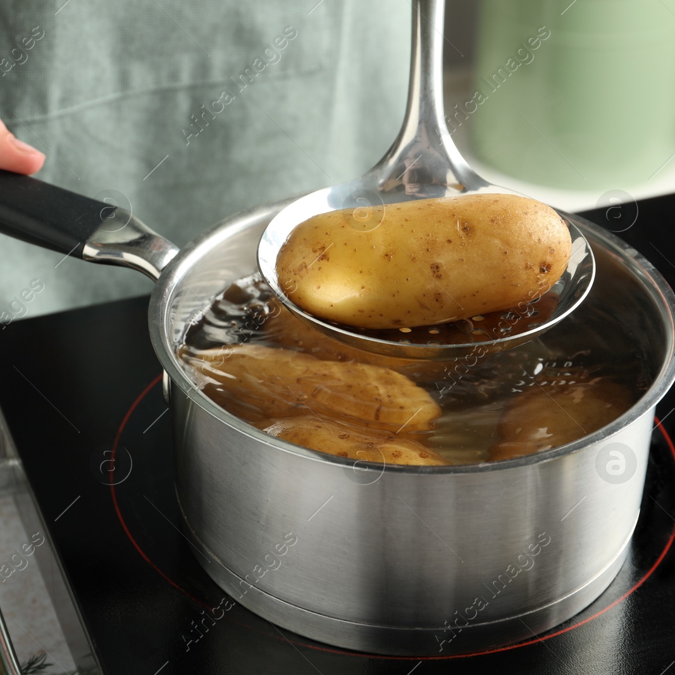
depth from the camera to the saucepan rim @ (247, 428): 39.4 cm
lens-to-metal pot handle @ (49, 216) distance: 47.7 cm
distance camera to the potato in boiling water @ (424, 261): 45.2 cm
